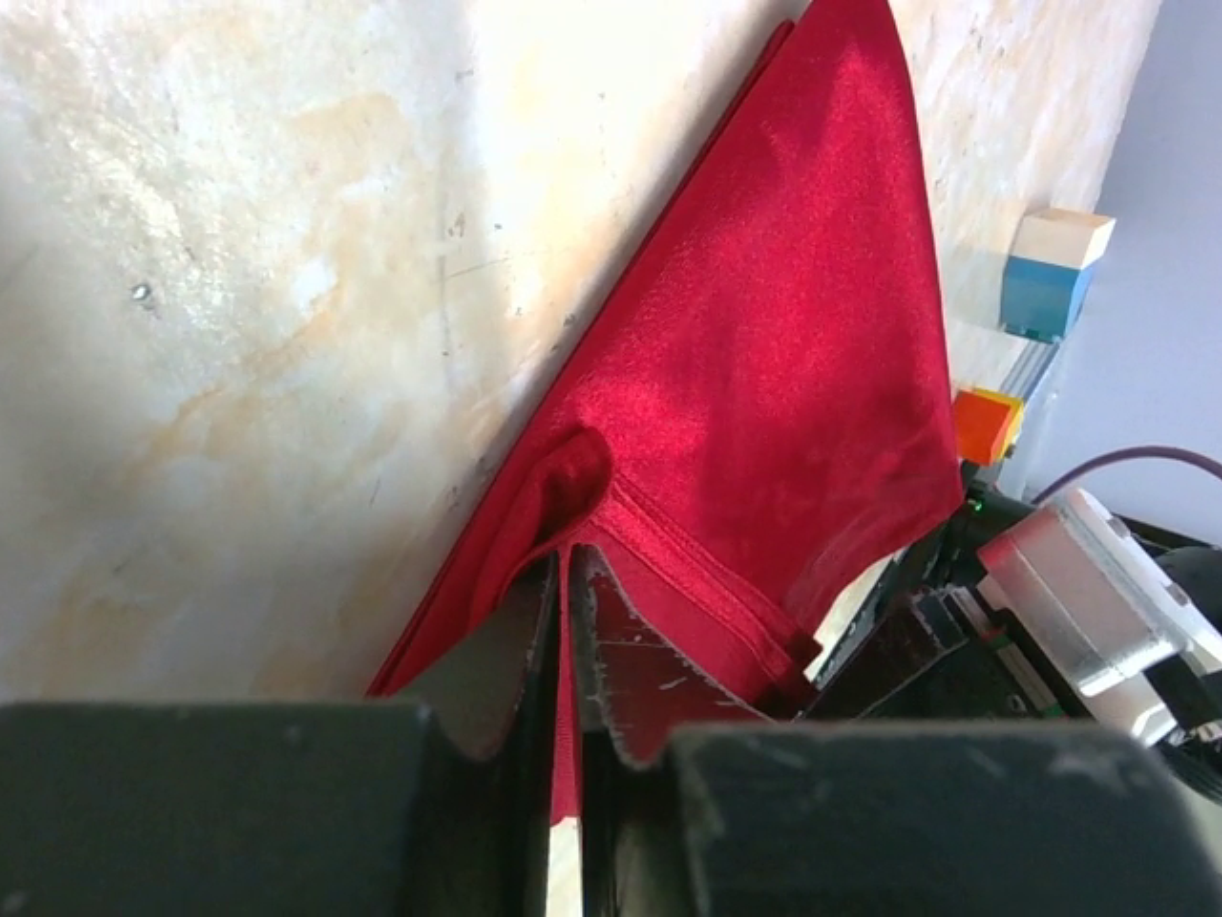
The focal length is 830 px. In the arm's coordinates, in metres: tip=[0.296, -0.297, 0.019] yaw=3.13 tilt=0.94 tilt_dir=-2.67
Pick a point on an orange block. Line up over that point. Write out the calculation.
Orange block: pixel (986, 409)
Where the gripper would land: (535, 552)
Gap right in the picture ≈ 0.332 m
Gap up in the picture ≈ -0.084 m, after correcting for the viewing angle (in raw pixels, the point is above the landing spot)
Picture right, in the arm's axes = (cos(yaw), sin(yaw)) = (cos(3.13), sin(3.13)) = (-1.000, 0.012)
Picture up, in the arm's axes = (-sin(yaw), cos(yaw)) = (-0.012, -1.000)
Move = gap right × picture right + gap up × picture up = 0.332 × (-1.000, 0.012) + (-0.084) × (-0.012, -1.000) = (-0.331, 0.088) m
New position = tip + move = (0.296, -0.297) + (-0.331, 0.088) = (-0.035, -0.209) m
Distance to move = √((-0.331)² + 0.088²) = 0.342 m
Lined up to begin with (within 0.02 m)? 0.342 ≥ 0.02, so no
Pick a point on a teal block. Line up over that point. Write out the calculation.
Teal block: pixel (1041, 287)
Where the gripper would land: (535, 552)
Gap right in the picture ≈ 0.358 m
Gap up in the picture ≈ -0.026 m, after correcting for the viewing angle (in raw pixels, the point is above the landing spot)
Picture right, in the arm's axes = (cos(yaw), sin(yaw)) = (cos(3.13), sin(3.13)) = (-1.000, 0.012)
Picture up, in the arm's axes = (-sin(yaw), cos(yaw)) = (-0.012, -1.000)
Move = gap right × picture right + gap up × picture up = 0.358 × (-1.000, 0.012) + (-0.026) × (-0.012, -1.000) = (-0.358, 0.030) m
New position = tip + move = (0.296, -0.297) + (-0.358, 0.030) = (-0.062, -0.267) m
Distance to move = √((-0.358)² + 0.030²) = 0.359 m
Lined up to begin with (within 0.02 m)? 0.359 ≥ 0.02, so no
